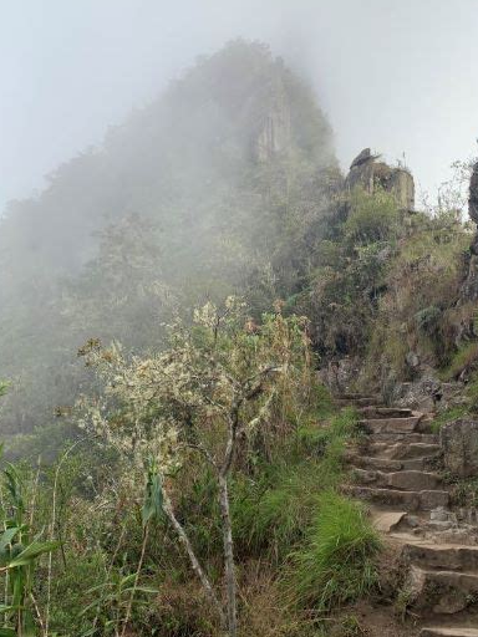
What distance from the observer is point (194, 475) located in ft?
17.2

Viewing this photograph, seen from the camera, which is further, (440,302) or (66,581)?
(440,302)

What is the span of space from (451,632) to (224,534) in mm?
1691

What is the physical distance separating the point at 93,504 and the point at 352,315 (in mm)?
7881

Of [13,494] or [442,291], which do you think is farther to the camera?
[442,291]

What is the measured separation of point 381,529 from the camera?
4473 mm

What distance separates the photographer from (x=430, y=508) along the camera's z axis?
5.12 metres

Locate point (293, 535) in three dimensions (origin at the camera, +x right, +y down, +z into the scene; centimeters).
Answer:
(50, 201, 444)

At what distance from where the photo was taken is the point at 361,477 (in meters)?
5.73

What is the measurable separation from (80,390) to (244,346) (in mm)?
17653

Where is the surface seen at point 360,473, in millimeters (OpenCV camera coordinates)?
(1466, 1871, 5763)

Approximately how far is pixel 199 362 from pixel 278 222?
23.9 metres

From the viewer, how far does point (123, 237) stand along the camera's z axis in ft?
101

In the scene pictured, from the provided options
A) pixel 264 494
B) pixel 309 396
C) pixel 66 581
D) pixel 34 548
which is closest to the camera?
pixel 34 548

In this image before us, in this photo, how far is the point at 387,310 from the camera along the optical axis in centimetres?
1011

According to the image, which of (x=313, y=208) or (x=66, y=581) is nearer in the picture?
(x=66, y=581)

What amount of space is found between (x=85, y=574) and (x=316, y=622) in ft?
5.74

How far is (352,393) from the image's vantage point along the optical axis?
9517 mm

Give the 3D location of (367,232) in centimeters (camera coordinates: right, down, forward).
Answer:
(429, -288, 1591)

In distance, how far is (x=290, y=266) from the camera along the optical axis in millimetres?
20488

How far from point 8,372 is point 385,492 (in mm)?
26854

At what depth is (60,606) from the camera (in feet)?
10.4

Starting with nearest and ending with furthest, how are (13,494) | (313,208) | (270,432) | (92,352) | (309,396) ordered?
(13,494), (92,352), (270,432), (309,396), (313,208)
